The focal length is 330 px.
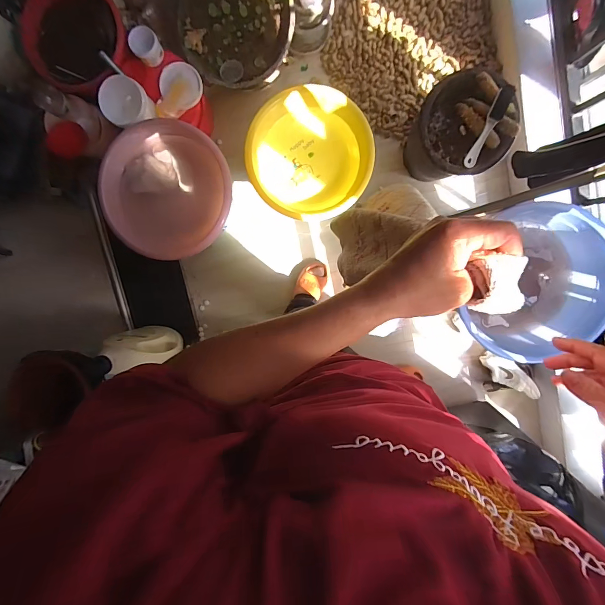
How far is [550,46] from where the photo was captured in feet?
3.41

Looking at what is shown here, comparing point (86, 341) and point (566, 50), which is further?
point (86, 341)

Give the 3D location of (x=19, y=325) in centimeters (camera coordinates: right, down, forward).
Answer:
(-100.2, 8.1, 116.2)

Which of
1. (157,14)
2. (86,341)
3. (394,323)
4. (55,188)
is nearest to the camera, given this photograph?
(394,323)

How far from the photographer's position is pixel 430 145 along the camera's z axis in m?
0.92

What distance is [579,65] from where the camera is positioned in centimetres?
96.7

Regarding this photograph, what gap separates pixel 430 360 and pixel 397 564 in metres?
1.27

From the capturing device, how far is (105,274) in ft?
4.44

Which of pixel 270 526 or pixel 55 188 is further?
pixel 55 188

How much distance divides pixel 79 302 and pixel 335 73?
1290 millimetres

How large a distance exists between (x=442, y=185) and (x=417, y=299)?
115.9 centimetres

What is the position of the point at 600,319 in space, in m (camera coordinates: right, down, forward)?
(0.792, 0.044, 0.899)

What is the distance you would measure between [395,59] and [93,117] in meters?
1.02

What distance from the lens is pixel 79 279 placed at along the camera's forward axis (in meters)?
1.30

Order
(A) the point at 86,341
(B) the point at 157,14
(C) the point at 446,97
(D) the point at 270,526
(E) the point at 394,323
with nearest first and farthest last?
(D) the point at 270,526
(E) the point at 394,323
(C) the point at 446,97
(B) the point at 157,14
(A) the point at 86,341

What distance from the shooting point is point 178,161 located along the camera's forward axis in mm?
953

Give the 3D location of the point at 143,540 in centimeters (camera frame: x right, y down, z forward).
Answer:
(-6.0, 8.9, 12.4)

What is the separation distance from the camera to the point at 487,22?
113.2 cm

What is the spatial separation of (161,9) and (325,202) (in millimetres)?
821

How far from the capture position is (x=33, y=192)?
1193mm

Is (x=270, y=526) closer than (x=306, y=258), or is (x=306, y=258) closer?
(x=270, y=526)

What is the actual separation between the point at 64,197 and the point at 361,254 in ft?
4.15

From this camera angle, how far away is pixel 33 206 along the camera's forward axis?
122.1 centimetres
